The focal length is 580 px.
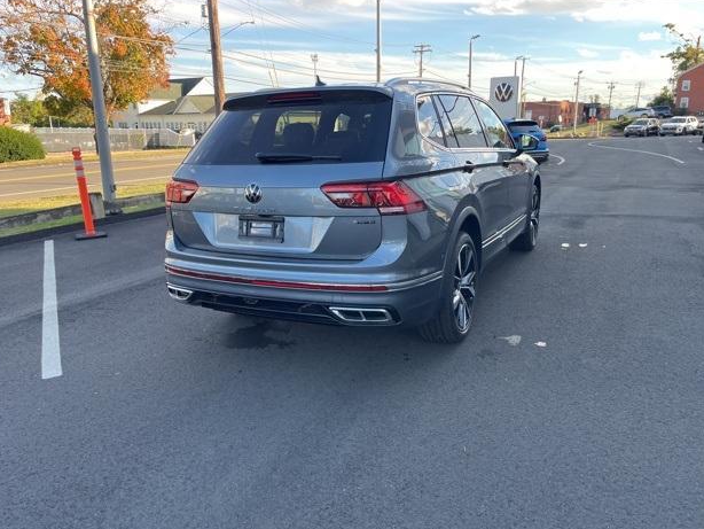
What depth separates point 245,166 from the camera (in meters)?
3.66

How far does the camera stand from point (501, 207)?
531 cm

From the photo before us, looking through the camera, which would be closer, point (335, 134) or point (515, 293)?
point (335, 134)

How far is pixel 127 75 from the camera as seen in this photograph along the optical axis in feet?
108

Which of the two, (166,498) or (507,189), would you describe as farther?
(507,189)

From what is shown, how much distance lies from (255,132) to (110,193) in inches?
323

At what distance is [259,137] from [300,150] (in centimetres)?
46

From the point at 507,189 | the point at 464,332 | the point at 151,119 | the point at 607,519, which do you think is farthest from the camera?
the point at 151,119

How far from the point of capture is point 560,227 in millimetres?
8860

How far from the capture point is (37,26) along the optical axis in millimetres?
29347

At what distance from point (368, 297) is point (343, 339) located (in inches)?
47.5

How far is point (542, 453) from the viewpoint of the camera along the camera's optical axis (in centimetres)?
296

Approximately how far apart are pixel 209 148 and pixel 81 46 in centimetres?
3144

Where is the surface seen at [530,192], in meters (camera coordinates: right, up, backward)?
(2.01, 0.82, -6.60)

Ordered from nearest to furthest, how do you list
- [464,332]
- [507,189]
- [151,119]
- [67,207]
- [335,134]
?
1. [335,134]
2. [464,332]
3. [507,189]
4. [67,207]
5. [151,119]

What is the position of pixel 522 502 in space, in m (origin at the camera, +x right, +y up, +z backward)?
(0.75, -1.05, -2.59)

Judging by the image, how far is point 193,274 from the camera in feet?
12.5

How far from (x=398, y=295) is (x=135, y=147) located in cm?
4963

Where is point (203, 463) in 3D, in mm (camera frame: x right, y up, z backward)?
(-744, -994, -2926)

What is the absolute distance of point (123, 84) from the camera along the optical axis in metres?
33.1

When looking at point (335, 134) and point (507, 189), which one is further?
point (507, 189)

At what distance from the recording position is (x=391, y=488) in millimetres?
2711

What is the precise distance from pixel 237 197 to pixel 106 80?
107ft
